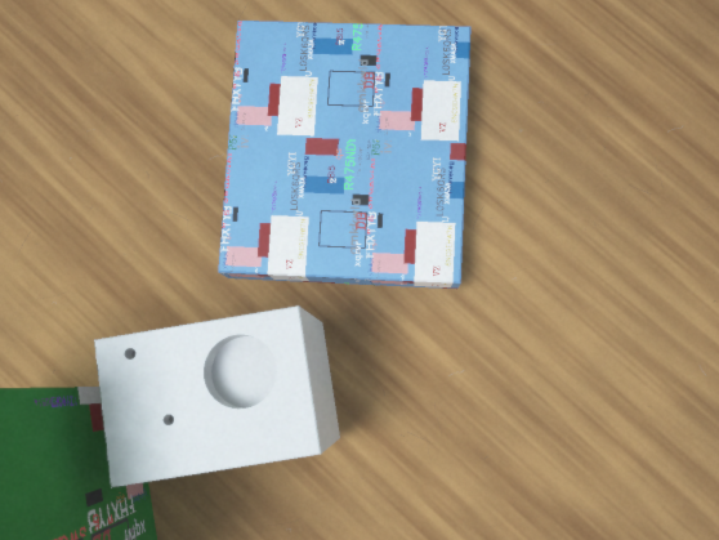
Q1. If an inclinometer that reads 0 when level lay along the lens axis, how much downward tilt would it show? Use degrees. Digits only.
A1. 81

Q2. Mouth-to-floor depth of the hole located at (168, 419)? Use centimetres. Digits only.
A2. 0.7

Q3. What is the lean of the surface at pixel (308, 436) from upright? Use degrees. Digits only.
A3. 90

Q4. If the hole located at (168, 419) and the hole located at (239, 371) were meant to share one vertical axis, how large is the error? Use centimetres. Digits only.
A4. 3.2

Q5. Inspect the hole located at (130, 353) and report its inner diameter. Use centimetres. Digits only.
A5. 0.4

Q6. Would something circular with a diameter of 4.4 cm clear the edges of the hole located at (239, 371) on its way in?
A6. No.

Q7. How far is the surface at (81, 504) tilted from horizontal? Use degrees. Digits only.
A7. 90

